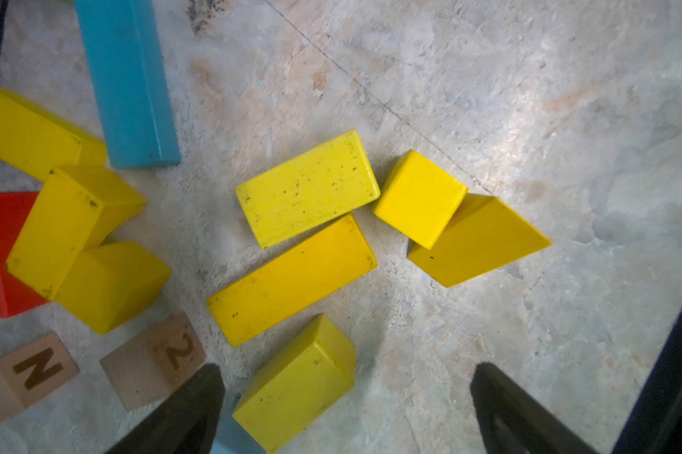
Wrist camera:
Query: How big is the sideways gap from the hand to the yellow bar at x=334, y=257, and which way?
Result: 7 mm to the left
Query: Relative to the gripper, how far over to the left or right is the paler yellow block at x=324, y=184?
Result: 10 mm to the left
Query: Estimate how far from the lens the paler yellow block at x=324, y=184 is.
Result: 114 mm
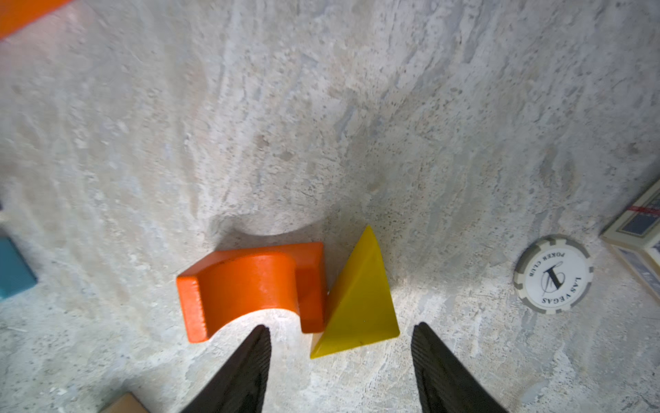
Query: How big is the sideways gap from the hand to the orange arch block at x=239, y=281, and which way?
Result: 43 mm to the left
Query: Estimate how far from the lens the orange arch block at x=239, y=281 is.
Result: 105 mm
